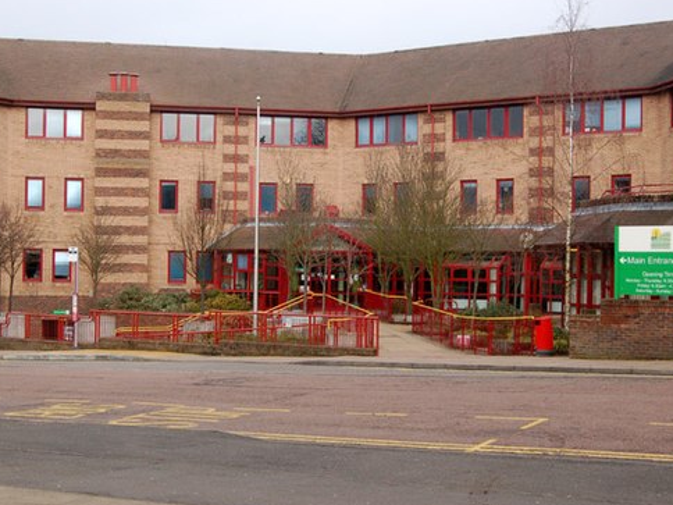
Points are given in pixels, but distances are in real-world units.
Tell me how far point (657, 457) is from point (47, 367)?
19286 mm

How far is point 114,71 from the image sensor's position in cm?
4843

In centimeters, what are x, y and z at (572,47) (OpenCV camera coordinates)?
(744, -645, 3144)

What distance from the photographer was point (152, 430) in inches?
557

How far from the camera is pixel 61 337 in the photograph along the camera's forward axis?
3687 cm

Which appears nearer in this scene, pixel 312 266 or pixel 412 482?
pixel 412 482

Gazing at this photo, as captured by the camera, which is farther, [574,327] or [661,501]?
[574,327]

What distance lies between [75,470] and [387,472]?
347 cm

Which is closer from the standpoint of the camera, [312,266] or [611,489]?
[611,489]

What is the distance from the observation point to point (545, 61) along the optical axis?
42717 mm

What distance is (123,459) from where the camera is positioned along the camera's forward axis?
38.6ft

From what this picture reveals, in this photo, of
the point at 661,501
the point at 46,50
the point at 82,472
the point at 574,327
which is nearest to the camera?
the point at 661,501

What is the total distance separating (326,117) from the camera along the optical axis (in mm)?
48222

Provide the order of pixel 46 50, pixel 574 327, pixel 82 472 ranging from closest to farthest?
pixel 82 472, pixel 574 327, pixel 46 50

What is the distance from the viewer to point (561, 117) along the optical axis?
41989 millimetres

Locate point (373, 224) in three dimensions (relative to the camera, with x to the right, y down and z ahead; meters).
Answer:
(1.51, -1.14, 40.83)

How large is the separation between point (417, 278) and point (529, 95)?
938cm

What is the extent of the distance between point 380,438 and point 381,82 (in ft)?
124

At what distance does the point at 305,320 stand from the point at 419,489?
2065cm

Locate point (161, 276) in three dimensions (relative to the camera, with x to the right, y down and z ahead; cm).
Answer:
(-827, 112, 4699)

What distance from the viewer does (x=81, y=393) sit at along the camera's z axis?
19.5 m

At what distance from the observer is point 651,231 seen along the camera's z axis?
83.5 feet

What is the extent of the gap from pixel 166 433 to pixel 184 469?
2883 millimetres
